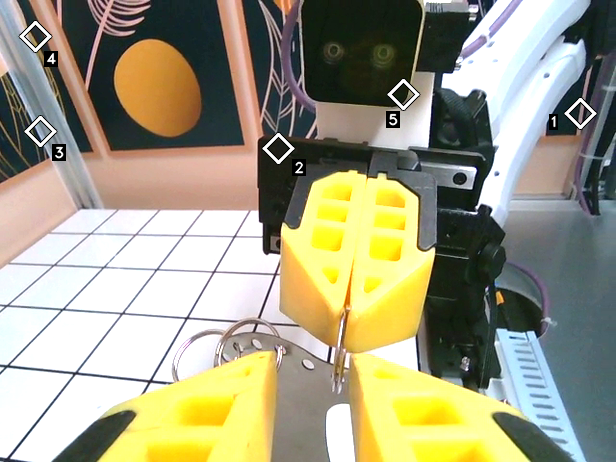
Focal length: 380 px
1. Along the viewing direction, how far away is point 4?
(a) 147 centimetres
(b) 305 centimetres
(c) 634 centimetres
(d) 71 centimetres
(d) 71 centimetres
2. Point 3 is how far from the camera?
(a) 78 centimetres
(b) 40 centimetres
(a) 78 centimetres
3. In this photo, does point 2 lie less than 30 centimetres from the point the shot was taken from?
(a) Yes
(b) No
(a) Yes
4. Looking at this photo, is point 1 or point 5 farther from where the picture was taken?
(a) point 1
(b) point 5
(a) point 1
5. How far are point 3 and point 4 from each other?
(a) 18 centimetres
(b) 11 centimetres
(a) 18 centimetres
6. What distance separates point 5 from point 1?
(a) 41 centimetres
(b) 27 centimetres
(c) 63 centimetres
(c) 63 centimetres
